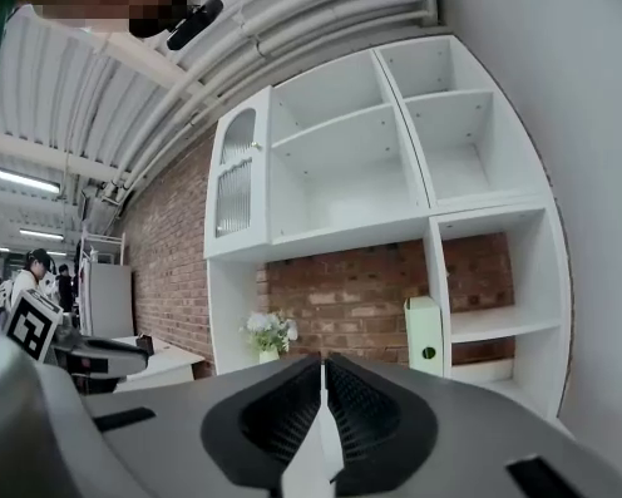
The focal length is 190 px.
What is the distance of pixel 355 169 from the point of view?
70.2 centimetres

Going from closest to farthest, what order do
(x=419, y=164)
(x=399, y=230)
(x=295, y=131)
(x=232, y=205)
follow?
1. (x=419, y=164)
2. (x=399, y=230)
3. (x=232, y=205)
4. (x=295, y=131)

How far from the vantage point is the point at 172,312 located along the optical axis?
1372 millimetres

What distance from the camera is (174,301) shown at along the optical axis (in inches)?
53.68

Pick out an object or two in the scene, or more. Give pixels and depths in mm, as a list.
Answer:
- pale upright box (423, 336): 306 mm

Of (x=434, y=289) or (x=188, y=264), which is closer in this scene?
(x=434, y=289)

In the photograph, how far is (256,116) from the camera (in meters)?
0.633

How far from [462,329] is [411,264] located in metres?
0.336

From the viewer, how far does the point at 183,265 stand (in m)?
1.340

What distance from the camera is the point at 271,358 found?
597 mm

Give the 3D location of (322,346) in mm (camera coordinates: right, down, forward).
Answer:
(47, 414, 739)

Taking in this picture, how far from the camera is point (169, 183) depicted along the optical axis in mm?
1737

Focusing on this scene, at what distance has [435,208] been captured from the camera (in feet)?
1.135

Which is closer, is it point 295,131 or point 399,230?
point 399,230

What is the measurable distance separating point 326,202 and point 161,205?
1998 mm

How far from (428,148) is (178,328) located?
193.8 cm

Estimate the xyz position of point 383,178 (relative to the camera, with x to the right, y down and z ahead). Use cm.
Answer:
(26.0, -26.1, 64.9)

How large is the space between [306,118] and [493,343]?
1.196 meters
